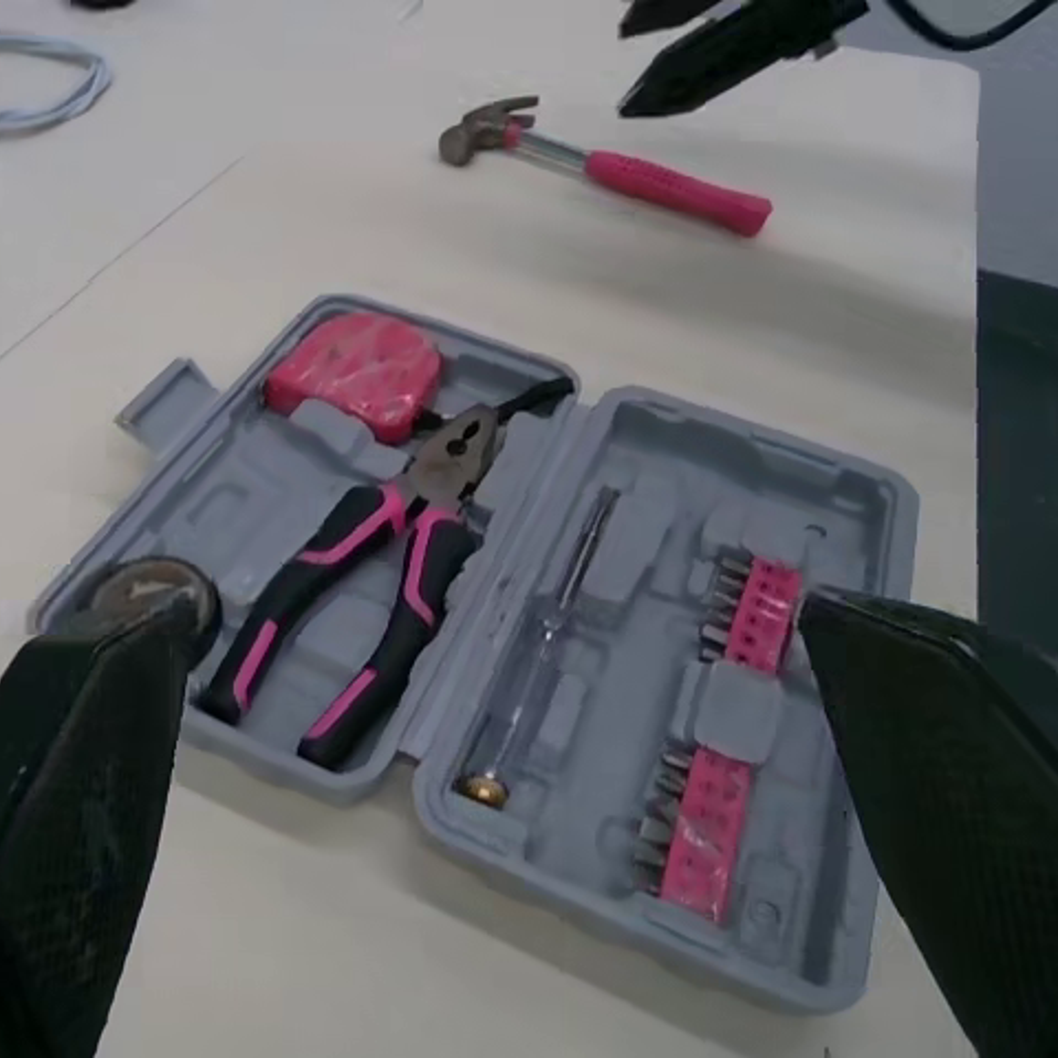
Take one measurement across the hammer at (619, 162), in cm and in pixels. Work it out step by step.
True size ≈ 17.4 cm
Edge pixels: (459, 123), (765, 198)
Size in the image = √((765 - 459)² + (198 - 123)²) = 315 px
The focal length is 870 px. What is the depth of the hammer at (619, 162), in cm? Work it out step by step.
Depth = focal length × true size / size in the image = 870 × 17.4 / 315 = 48.1 cm
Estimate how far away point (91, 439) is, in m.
0.332
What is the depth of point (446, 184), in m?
0.471
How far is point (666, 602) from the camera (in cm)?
28.6
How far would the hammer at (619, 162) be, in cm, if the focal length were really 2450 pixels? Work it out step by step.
Depth = focal length × true size / size in the image = 2450 × 17.4 / 315 = 135.3 cm
